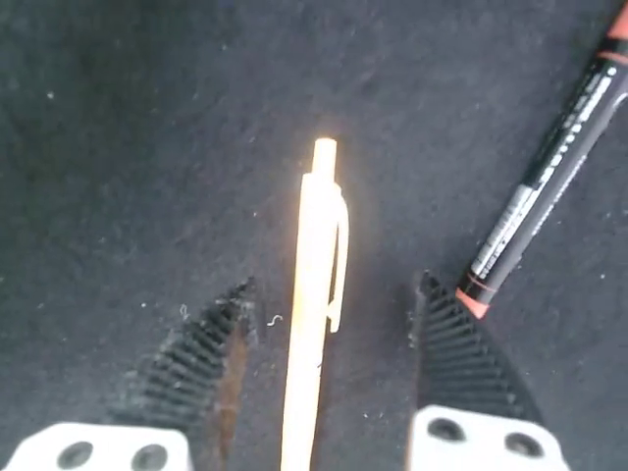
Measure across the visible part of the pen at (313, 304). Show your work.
Real span ≈ 1.6 cm
Edges: (292, 303), (340, 306)
Span in the image = √((340 - 292)² + (306 - 303)²) = 48 px
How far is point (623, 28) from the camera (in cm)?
11.0
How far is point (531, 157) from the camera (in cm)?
12.6
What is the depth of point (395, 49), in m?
0.114
